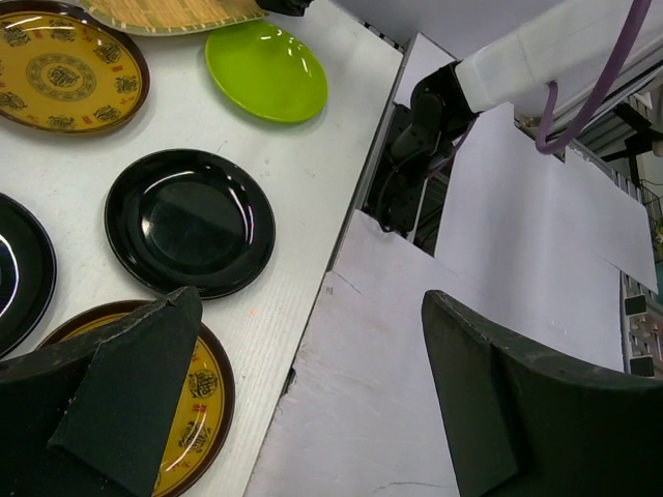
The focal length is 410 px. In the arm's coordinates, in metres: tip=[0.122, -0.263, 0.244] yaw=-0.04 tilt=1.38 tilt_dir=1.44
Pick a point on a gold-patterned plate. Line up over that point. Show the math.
Gold-patterned plate: pixel (203, 414)
Where the gripper would land: (196, 385)
Error right in the picture ≈ 0.009 m
Error up in the picture ≈ -0.022 m
Picture right, in the arm's axes = (cos(yaw), sin(yaw)) = (cos(-0.04), sin(-0.04)) = (0.999, -0.040)
Picture up, in the arm's axes = (-sin(yaw), cos(yaw)) = (0.040, 0.999)
Move = error right × picture right + error up × picture up = 0.009 × (0.999, -0.040) + (-0.022) × (0.040, 0.999) = (0.008, -0.022) m
Target = tip + move = (0.122, -0.263) + (0.008, -0.022) = (0.130, -0.285) m
Distance to move = √(0.008² + (-0.022)²) = 0.023 m
Lined up before the move (within 0.02 m)? 0.023 ≥ 0.02, so no
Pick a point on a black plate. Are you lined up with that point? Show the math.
Black plate: pixel (190, 220)
Where the gripper would land: (196, 385)
Error right in the picture ≈ -0.029 m
Error up in the picture ≈ 0.146 m
Picture right, in the arm's axes = (cos(yaw), sin(yaw)) = (cos(-0.04), sin(-0.04)) = (0.999, -0.040)
Picture up, in the arm's axes = (-sin(yaw), cos(yaw)) = (0.040, 0.999)
Move = error right × picture right + error up × picture up = -0.029 × (0.999, -0.040) + 0.146 × (0.040, 0.999) = (-0.023, 0.147) m
Target = tip + move = (0.122, -0.263) + (-0.023, 0.147) = (0.099, -0.116) m
Distance to move = √((-0.023)² + 0.147²) = 0.149 m
Lined up (within 0.02 m)? 0.149 ≥ 0.02, so no
